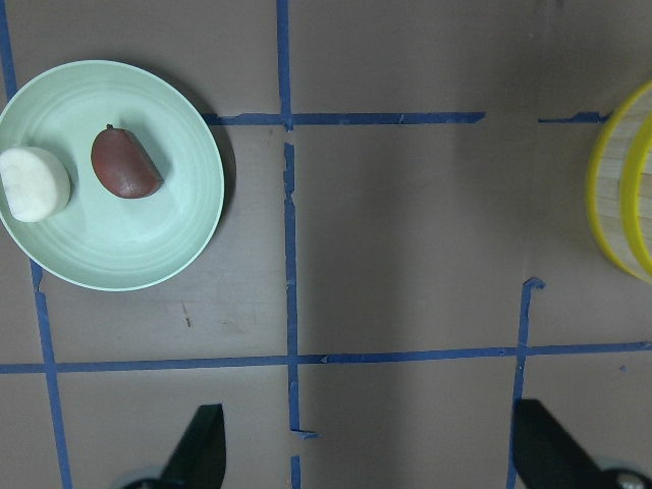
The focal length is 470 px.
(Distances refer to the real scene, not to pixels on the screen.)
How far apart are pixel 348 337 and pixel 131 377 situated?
0.225m

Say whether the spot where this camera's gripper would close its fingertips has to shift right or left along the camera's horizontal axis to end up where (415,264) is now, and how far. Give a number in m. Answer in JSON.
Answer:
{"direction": "right", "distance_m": 0.074}

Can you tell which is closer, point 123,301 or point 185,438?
point 185,438

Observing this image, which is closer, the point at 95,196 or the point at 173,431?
the point at 95,196

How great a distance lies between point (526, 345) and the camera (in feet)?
1.640

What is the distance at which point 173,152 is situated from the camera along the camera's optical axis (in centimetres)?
43.2

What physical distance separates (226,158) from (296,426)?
28.8cm

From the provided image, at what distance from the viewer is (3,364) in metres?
0.470

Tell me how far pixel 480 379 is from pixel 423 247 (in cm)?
16.1

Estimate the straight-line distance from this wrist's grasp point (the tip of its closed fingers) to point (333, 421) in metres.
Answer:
0.369

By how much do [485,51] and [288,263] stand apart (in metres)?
0.270

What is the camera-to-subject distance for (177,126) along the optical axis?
0.424 meters

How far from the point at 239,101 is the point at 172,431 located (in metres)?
0.344

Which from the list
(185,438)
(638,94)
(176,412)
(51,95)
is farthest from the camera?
(176,412)

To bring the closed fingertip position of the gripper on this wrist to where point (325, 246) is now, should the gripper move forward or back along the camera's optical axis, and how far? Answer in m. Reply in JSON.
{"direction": "forward", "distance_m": 0.304}

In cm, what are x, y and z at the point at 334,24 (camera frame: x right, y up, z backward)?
(0.5, 19.7, -42.1)

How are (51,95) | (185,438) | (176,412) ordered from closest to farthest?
(185,438)
(51,95)
(176,412)

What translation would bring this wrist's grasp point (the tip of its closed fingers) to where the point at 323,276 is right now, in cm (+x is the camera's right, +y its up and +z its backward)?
(-1.8, 2.7, -31.1)

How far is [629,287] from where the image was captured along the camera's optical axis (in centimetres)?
49.2

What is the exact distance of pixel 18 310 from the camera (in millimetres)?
460

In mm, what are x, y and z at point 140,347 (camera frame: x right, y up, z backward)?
(-190, -102, -475)

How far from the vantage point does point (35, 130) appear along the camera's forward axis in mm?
417

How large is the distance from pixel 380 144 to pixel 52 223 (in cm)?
31.4

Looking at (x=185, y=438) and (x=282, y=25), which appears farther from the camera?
(x=282, y=25)

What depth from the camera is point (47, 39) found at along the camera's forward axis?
410 millimetres

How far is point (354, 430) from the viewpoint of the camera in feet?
1.672

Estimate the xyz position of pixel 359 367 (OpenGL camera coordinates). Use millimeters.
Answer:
(32, -126, -494)
